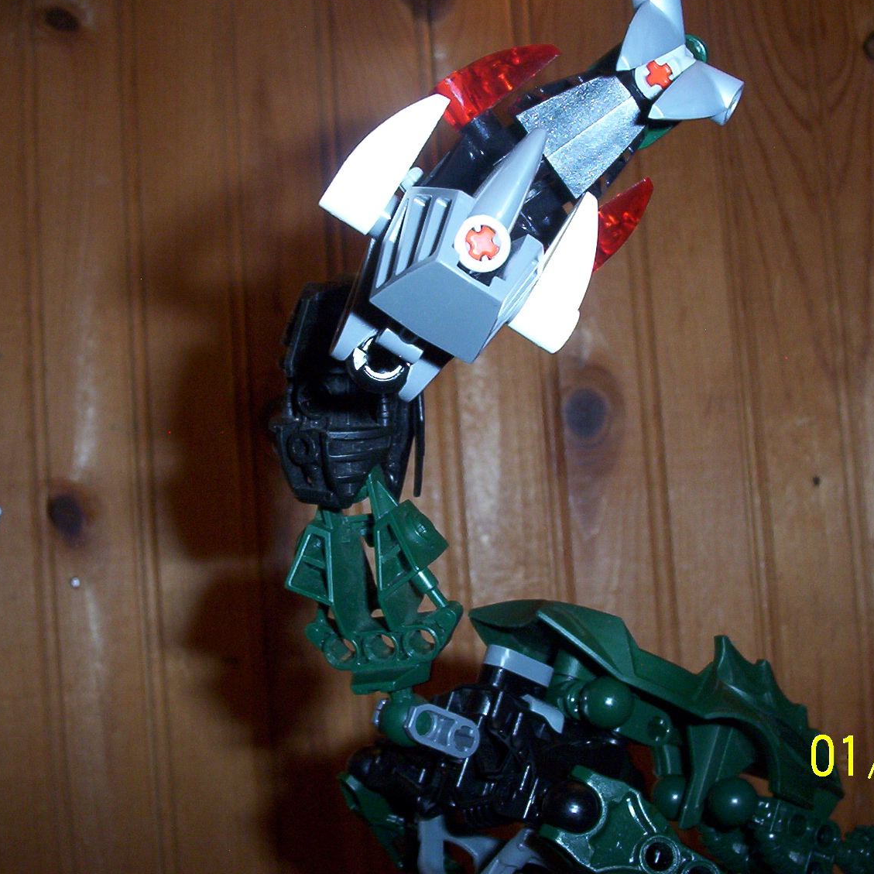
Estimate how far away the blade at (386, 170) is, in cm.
20.4
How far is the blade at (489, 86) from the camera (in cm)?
22.7
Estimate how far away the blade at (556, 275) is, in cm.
20.8
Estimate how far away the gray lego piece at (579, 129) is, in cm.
22.9
